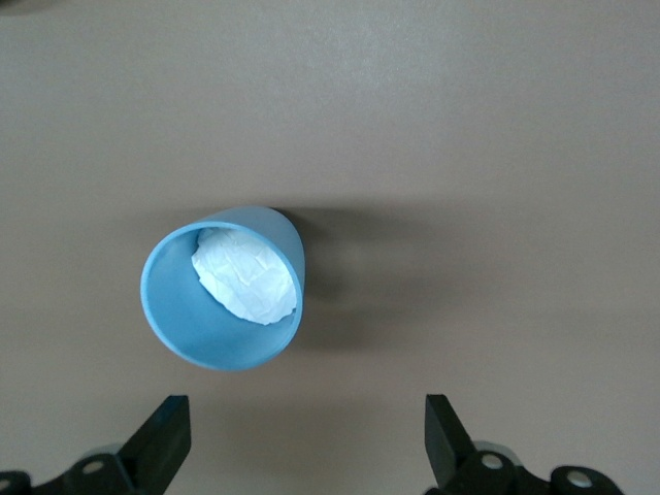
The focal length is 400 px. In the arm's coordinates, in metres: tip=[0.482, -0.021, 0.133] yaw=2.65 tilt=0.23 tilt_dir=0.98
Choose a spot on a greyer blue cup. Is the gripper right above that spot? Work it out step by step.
Greyer blue cup: pixel (191, 320)
Where the gripper would land: (323, 277)
Offset right in the picture ≈ -0.072 m
Offset up in the picture ≈ 0.005 m, ignoring height (the point only appears below the landing spot because of the viewpoint)
Picture right, in the arm's axes = (cos(yaw), sin(yaw)) = (cos(2.65), sin(2.65)) = (-0.882, 0.472)
Picture up, in the arm's axes = (-sin(yaw), cos(yaw)) = (-0.472, -0.882)
Move = offset right * picture right + offset up * picture up = -0.072 * (-0.882, 0.472) + 0.005 * (-0.472, -0.882) = (0.061, -0.038) m
Goal = tip + move = (0.482, -0.021) + (0.061, -0.038) = (0.543, -0.059) m
Distance to move = sqrt(0.061^2 + (-0.038)^2) = 0.072 m
Lined up (within 0.02 m)? 0.072 >= 0.02, so no
